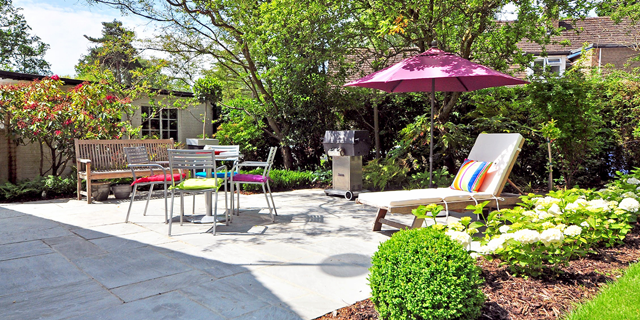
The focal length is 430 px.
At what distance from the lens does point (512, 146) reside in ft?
15.8

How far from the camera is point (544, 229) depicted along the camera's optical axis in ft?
9.17

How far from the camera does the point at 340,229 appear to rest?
4.74 m

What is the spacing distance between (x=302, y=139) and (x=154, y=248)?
18.4ft

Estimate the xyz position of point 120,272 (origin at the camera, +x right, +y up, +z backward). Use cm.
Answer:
(-151, -85, -323)

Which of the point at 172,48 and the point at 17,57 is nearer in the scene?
the point at 172,48

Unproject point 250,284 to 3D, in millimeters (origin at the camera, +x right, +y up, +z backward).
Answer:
(-486, -868, -2979)

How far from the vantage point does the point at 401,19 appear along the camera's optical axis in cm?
624

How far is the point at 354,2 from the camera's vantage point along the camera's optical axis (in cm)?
754

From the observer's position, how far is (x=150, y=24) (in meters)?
8.88

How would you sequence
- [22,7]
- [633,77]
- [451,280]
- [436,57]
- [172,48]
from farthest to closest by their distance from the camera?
1. [22,7]
2. [172,48]
3. [633,77]
4. [436,57]
5. [451,280]

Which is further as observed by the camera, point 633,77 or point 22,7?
point 22,7

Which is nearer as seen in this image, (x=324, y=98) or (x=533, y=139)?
(x=533, y=139)

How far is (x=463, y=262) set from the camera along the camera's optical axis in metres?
2.19

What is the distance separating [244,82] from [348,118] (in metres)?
3.05

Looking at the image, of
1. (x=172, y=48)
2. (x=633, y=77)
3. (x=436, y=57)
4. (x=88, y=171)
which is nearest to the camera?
(x=436, y=57)

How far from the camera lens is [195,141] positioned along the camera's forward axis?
10.1 m

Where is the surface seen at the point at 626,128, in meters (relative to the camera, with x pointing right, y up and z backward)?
(5.02, 0.51, -6.97)

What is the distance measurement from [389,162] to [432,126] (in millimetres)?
1899

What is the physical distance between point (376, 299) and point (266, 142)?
816 cm

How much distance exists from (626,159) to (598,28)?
1258 cm

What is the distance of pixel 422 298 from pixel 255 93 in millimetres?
8722

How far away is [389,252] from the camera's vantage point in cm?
230
